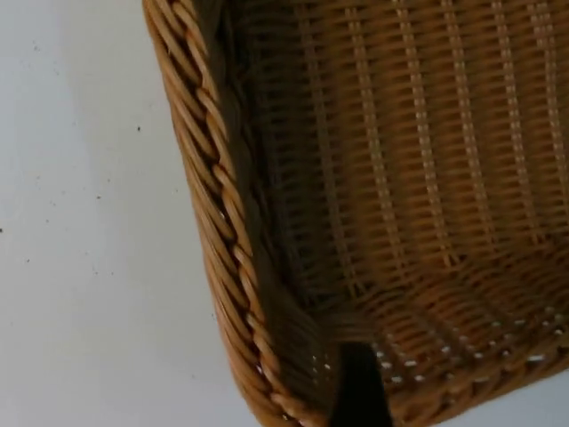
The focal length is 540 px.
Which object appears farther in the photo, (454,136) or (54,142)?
(454,136)

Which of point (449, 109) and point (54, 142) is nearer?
point (54, 142)

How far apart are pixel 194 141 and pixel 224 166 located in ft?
0.042

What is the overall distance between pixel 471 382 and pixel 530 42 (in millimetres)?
158

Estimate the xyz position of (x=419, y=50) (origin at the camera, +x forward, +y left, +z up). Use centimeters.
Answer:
(24.0, -5.7, 7.6)

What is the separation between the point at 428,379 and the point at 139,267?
0.119 metres

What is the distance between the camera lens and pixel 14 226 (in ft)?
0.674

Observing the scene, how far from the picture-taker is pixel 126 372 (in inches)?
8.57

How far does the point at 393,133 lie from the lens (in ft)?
0.786

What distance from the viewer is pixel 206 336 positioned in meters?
0.227

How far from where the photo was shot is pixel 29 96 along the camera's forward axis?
0.207m

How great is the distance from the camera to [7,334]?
204mm

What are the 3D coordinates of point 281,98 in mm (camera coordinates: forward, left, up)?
(225, 3, 51)

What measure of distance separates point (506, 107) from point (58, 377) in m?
0.223

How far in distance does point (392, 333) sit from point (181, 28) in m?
0.138

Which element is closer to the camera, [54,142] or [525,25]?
[54,142]

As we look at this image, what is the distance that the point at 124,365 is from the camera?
0.217m

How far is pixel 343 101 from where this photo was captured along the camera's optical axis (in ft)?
0.763

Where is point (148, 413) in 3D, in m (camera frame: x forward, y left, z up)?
(0.222, 0.056, -0.077)

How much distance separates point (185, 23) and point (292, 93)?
0.064m

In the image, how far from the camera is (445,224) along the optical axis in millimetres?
251
